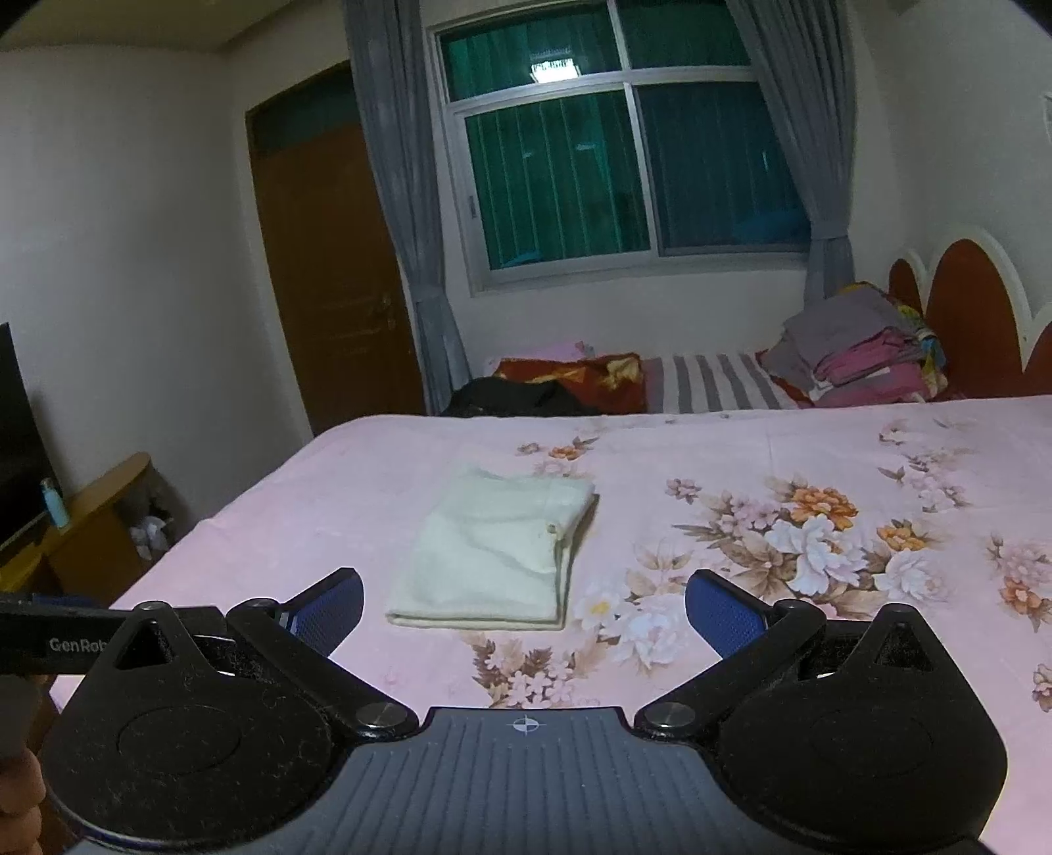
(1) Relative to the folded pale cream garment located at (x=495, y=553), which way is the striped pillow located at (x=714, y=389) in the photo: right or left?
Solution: right
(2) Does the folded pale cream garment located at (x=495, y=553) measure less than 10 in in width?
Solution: yes
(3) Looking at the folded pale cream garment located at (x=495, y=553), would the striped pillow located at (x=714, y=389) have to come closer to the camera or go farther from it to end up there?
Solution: closer
